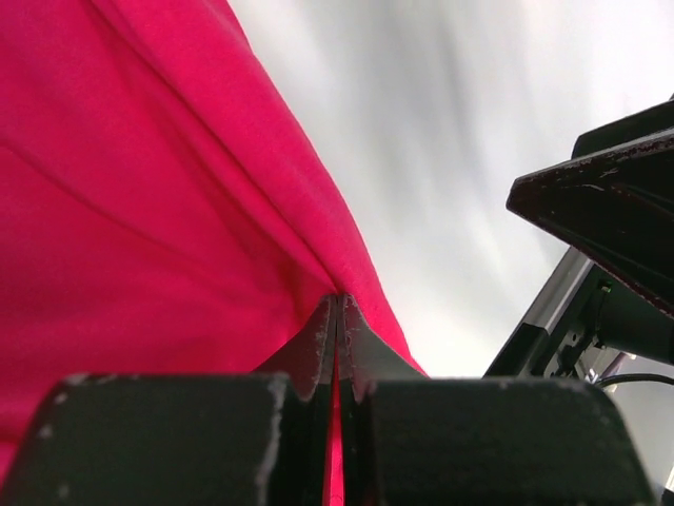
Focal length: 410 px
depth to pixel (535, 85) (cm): 27.4
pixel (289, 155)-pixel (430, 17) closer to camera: pixel (289, 155)
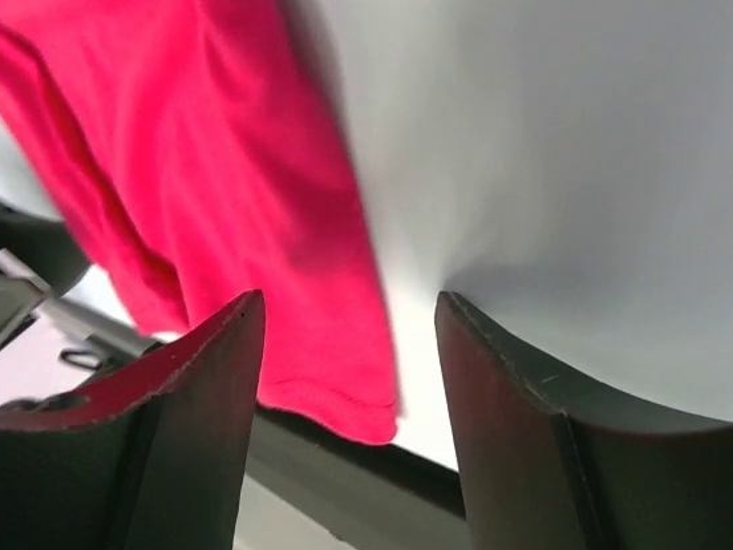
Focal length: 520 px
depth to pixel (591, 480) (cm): 6.5
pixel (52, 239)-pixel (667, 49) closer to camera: pixel (667, 49)
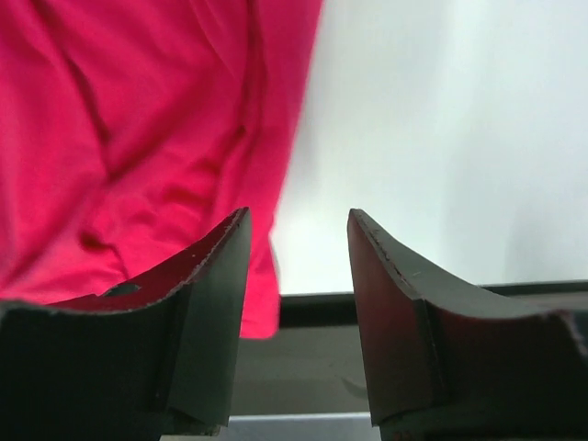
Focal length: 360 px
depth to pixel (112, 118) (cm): 21.2
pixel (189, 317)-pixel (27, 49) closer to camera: pixel (189, 317)
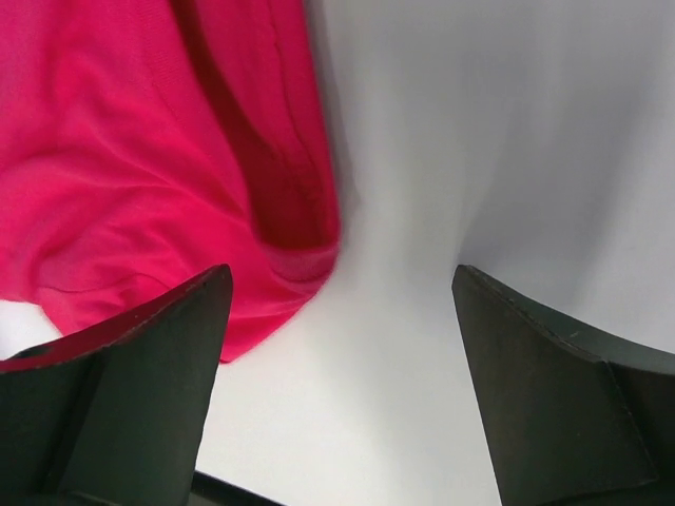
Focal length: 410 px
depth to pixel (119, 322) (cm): 9.6
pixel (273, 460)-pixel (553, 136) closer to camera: pixel (553, 136)
